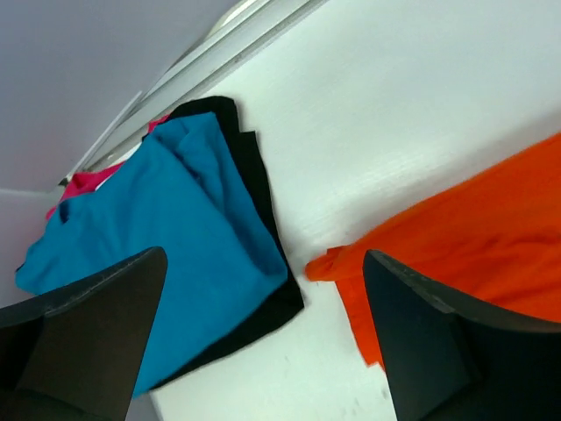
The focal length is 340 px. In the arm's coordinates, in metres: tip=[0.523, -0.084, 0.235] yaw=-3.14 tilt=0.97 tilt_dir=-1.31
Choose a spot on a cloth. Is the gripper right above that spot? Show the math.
Cloth: at (186, 205)
Spot straight below the gripper: (343, 242)
Offset right in the image ≈ -0.132 m
Offset up in the image ≈ 0.033 m
Image right, in the arm's axes = (cos(yaw), sin(yaw)) = (cos(-3.14), sin(-3.14)) = (-1.000, -0.002)
Image up, in the arm's axes = (-sin(yaw), cos(yaw)) = (0.002, -1.000)
Move = offset right × image right + offset up × image up = -0.132 × (-1.000, -0.002) + 0.033 × (0.002, -1.000) = (0.132, -0.033) m
Goal = tip + move = (0.523, -0.084) + (0.132, -0.033) = (0.655, -0.117) m
Length of the move = √(0.132² + (-0.033)²) = 0.136 m
Lined up (within 0.02 m)? 0.136 ≥ 0.02, so no
